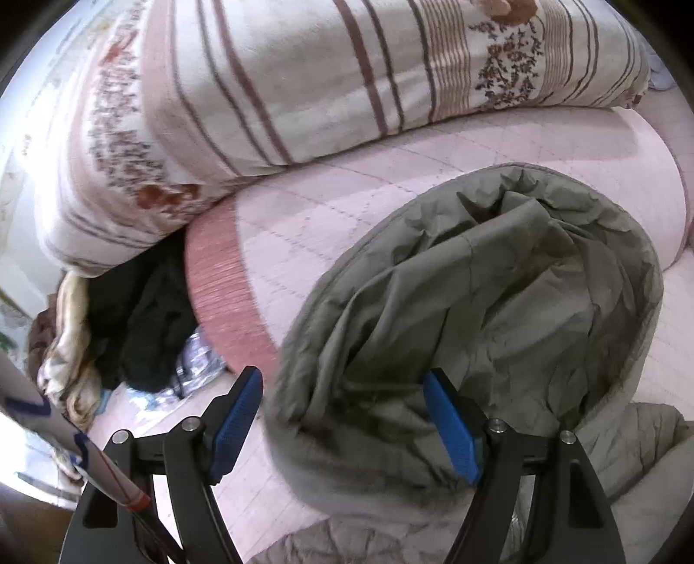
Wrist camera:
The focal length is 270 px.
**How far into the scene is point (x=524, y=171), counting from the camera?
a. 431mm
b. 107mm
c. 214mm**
b

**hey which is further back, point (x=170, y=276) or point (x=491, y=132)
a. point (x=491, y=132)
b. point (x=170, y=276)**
b

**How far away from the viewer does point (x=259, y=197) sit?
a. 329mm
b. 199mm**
b

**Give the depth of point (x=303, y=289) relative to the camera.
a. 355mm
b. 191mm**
b

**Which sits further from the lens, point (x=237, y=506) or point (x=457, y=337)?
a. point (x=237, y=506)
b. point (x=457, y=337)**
a

